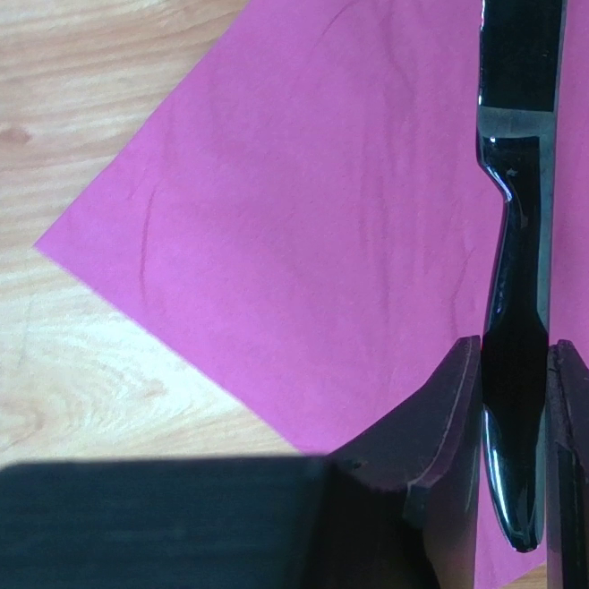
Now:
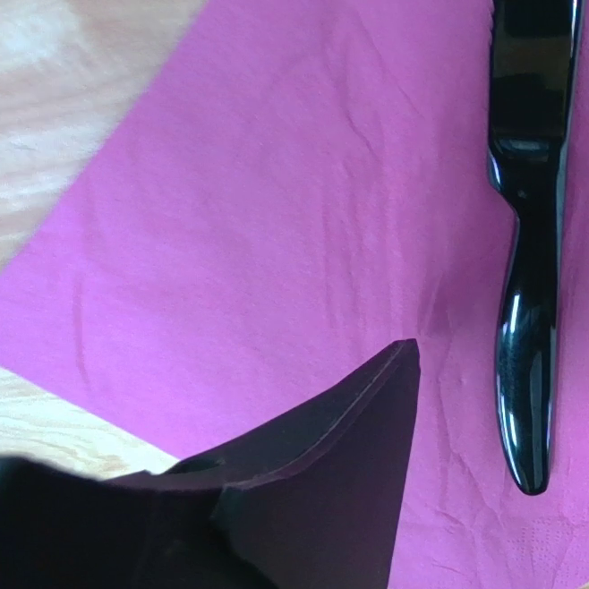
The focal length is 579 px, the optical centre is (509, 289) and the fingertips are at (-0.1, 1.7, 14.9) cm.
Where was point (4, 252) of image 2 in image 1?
[93, 170]
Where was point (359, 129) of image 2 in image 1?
[398, 63]
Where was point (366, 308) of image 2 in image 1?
[394, 229]
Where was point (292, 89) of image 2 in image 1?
[346, 28]
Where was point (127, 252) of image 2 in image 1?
[196, 171]
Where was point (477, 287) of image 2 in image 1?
[490, 211]
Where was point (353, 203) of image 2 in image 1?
[388, 130]
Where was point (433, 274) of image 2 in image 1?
[453, 198]
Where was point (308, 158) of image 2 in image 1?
[354, 88]
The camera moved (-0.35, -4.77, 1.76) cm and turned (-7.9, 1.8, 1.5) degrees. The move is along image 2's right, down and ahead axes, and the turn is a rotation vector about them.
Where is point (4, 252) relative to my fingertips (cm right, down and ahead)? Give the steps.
Match in image 1: (93, 170)
Lens distortion: small
With the camera's turn undone = (93, 170) rotated by (7.9, -1.8, -1.5) degrees = (44, 92)
Parallax in y = 92 - 252 = -160 px
Pixels from centre = 92 - 289 = -197 px
Depth = (focal length × move down - pixels from centre × move ahead) / parallax = (579 × (-4.77) - (-197) × 1.76) / (-160) = (-2761.83 - (-346.72)) / (-160) = -2415.11 / (-160) = 15.1 cm
Right of the camera ≈ -13.4 cm
Down from the camera ≈ -1.0 cm
Offset = (right, down, depth) - fingertips = (-13.4, -1.0, 15.1) - (-0.1, 1.7, 14.9) = (-13.3, -2.7, 0.2) cm
Between the fingers? no
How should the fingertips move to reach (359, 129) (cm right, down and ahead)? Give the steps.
Match in image 1: (398, 63)
Lens distortion: small
With the camera's turn undone = (398, 63) rotated by (7.9, -1.8, -1.5) degrees = (363, -33)
Parallax in y = -33 - 129 = -162 px
Pixels from centre = -33 - 289 = -322 px
Depth = (focal length × move down - pixels from centre × move ahead) / parallax = (579 × (-4.77) - (-322) × 1.76) / (-162) = (-2761.83 - (-566.72)) / (-162) = -2195.11 / (-162) = 13.6 cm
Right of the camera = (x - centre x) × depth / focal length = (359 - 509) × 13.6 / 579 = -3.5 cm
Down from the camera = (y - centre y) × depth / focal length = (129 - 289) × 13.6 / 579 = -3.8 cm
Offset = (right, down, depth) - fingertips = (-3.5, -3.8, 13.6) - (-0.1, 1.7, 14.9) = (-3.4, -5.5, -1.3) cm
Between the fingers? no
